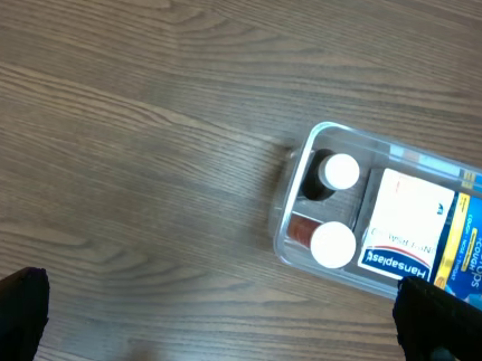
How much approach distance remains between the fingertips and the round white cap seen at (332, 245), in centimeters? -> 14.5 centimeters
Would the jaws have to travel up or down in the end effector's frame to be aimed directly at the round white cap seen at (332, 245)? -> down
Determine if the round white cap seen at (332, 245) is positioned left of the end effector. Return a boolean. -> false
